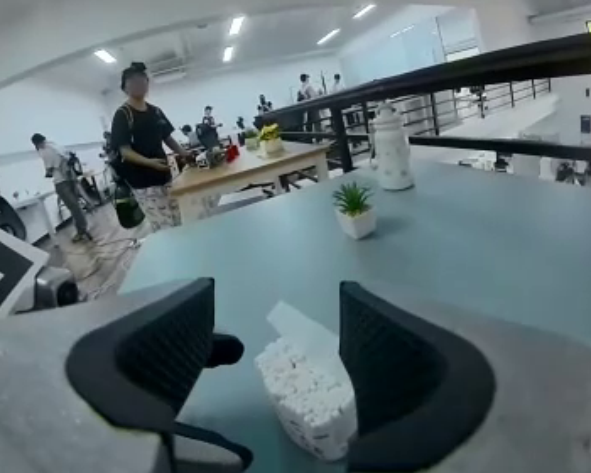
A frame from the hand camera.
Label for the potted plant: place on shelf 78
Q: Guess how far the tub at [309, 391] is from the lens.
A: 0.15 metres
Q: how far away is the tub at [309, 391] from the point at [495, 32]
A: 6.20 metres
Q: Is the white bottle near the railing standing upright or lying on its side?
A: The white bottle is standing upright.
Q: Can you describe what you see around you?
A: My black gripper fingers are on either side of a white container packed with small white-tipped items, above a blue-green table. A small potted plant and a white bottle are also on the table. Behind it is a bright room with several people, a wooden table and a black railing.
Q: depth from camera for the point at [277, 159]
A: 1.21 metres
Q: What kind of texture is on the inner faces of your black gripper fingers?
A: A fine ridged, grid-like texture
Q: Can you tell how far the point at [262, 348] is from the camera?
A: 0.28 metres
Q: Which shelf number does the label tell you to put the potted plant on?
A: The label says to put it on shelf 78.
